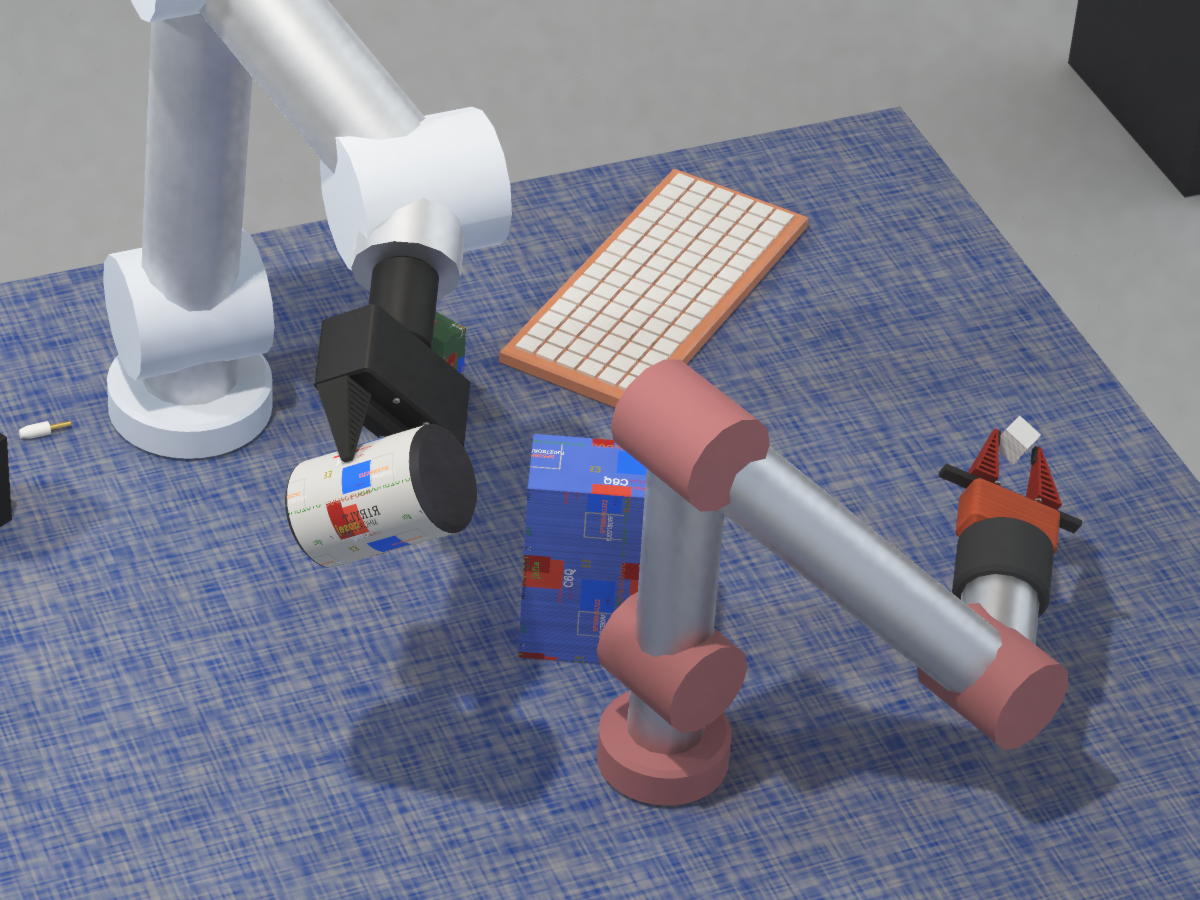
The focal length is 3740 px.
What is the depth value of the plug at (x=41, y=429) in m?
2.92
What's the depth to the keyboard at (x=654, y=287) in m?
3.09
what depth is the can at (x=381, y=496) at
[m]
2.44
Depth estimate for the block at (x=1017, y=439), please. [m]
2.76
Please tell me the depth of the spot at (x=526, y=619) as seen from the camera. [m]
2.74
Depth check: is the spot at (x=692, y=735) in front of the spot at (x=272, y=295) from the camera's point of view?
Yes
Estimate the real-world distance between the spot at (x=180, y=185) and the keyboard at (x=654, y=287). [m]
0.50
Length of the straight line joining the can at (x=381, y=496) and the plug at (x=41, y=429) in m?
0.56
